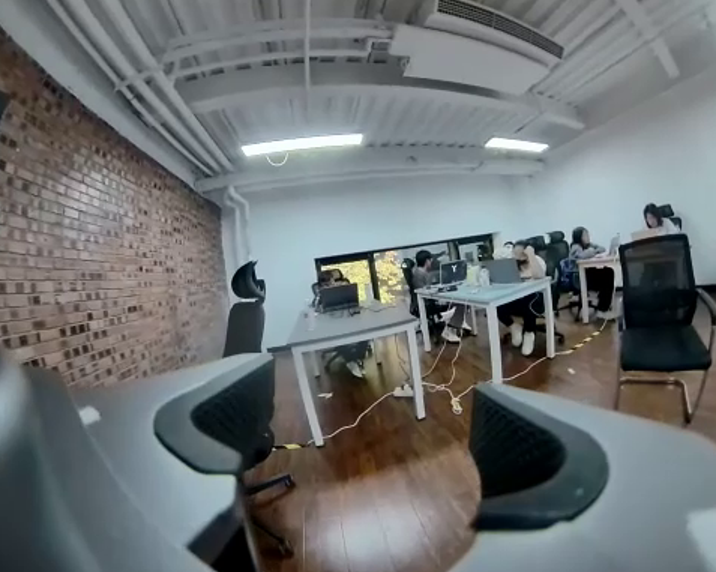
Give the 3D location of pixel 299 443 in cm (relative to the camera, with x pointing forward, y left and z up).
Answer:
(137.2, 38.9, -105.1)

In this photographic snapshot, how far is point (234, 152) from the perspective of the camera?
2.423 metres

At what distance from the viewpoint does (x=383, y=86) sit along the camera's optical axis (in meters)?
1.445

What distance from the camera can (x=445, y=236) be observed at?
3.544 meters

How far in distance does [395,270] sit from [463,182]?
201.4cm

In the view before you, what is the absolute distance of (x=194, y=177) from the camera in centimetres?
219.1

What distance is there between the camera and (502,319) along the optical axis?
2121mm

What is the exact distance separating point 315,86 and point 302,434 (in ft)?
8.542

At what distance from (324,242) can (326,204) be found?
0.564 m

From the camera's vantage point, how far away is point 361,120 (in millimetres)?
2296

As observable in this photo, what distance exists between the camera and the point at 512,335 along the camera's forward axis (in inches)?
82.27

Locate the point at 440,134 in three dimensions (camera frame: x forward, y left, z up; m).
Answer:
(2.726, -1.207, 2.196)

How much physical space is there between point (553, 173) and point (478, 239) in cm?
182.8

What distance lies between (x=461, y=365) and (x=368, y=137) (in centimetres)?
301.1

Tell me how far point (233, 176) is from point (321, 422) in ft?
8.875

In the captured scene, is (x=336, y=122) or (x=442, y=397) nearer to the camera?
(x=442, y=397)

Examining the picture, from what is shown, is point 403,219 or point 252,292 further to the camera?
point 403,219

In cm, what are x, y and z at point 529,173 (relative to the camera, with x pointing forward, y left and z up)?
(315.3, -312.6, 196.1)

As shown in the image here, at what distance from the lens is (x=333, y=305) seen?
2087 mm

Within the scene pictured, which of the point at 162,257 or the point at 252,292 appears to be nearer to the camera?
the point at 252,292

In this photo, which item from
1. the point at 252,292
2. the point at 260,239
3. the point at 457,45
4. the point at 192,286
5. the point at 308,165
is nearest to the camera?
the point at 252,292

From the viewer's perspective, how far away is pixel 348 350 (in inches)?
92.76

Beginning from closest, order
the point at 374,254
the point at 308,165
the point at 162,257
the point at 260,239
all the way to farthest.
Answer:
the point at 162,257 < the point at 308,165 < the point at 260,239 < the point at 374,254
